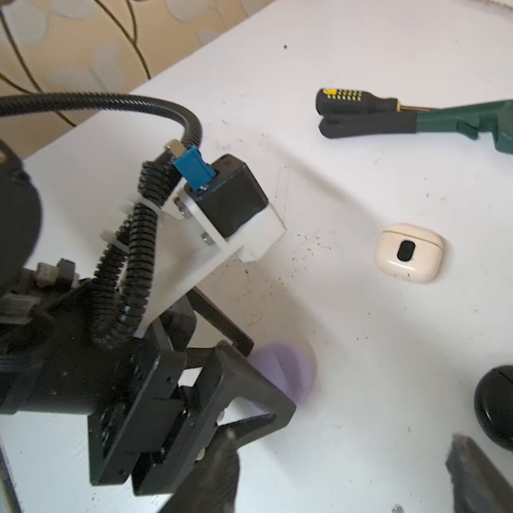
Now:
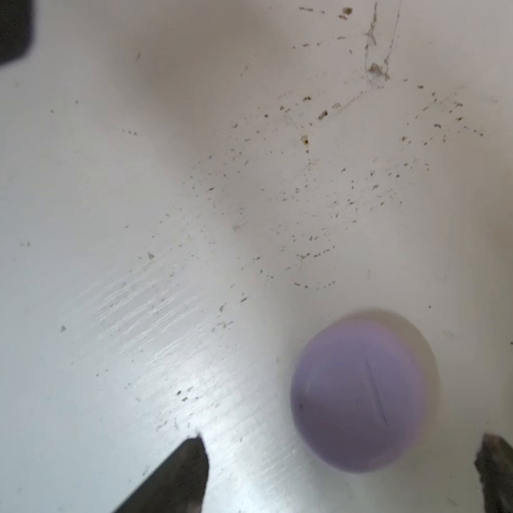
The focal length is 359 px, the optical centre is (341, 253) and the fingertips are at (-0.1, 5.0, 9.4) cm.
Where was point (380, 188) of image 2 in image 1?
[284, 284]
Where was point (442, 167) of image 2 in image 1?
[312, 267]
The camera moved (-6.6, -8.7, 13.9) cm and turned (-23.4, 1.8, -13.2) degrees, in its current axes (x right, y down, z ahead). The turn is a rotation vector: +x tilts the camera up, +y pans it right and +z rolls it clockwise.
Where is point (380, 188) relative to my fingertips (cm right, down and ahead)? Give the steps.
Same point in image 1: (284, 284)
Lens distortion: small
With the camera's turn undone = (284, 284) rotated by (23.4, -1.8, 13.2) degrees = (280, 118)
Shift in x = 280 - 380 = -100 px
Pixels from centre = 280 - 341 = -61 px
Depth = (focal length · move right - pixels from centre · move ahead) / shift = (359 · (-6.6) - (-61) · 13.9) / (-100) = (-2369.4 - (-847.9)) / (-100) = -1521.5 / (-100) = 15.2 cm
Right of the camera ≈ 1.6 cm
Down from the camera ≈ -2.6 cm
Offset = (right, down, depth) - fingertips = (1.6, -2.6, 15.2) - (-0.1, 5.0, 9.4) = (1.7, -7.6, 5.8) cm
Between the fingers? no
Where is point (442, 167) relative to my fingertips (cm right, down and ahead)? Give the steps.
Same point in image 1: (312, 267)
Lens distortion: small
With the camera's turn undone = (312, 267) rotated by (23.4, -1.8, 13.2) degrees = (313, 106)
Shift in x = 313 - 442 = -129 px
Pixels from centre = 313 - 341 = -28 px
Depth = (focal length · move right - pixels from centre · move ahead) / shift = (359 · (-6.6) - (-28) · 13.9) / (-129) = (-2369.4 - (-389.2)) / (-129) = -1980.2 / (-129) = 15.4 cm
Right of the camera ≈ 4.3 cm
Down from the camera ≈ -3.4 cm
Offset = (right, down, depth) - fingertips = (4.3, -3.4, 15.4) - (-0.1, 5.0, 9.4) = (4.4, -8.4, 6.0) cm
Between the fingers? no
